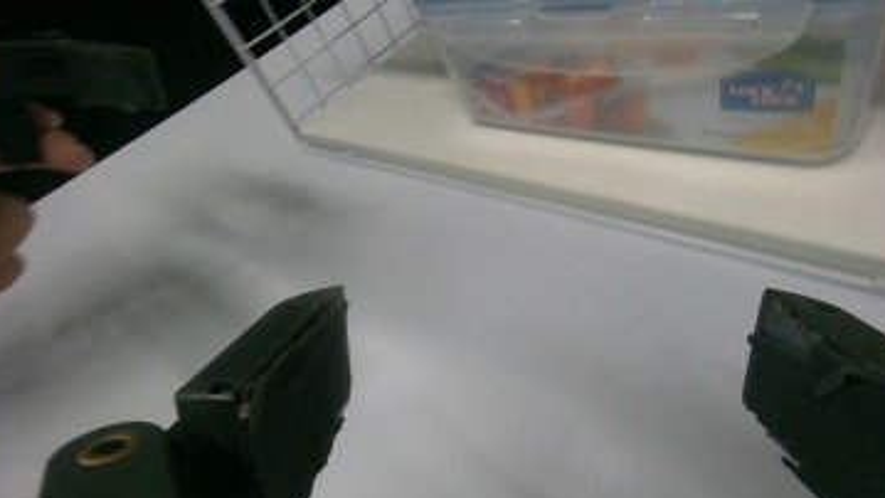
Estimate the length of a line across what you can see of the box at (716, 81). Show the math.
Physical span: about 17.6 cm
Endpoints: (454, 81), (876, 81)
Apparent span = 876 - 454 = 422 px
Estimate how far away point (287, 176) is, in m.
0.346
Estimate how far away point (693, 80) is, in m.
0.191
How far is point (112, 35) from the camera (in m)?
0.519
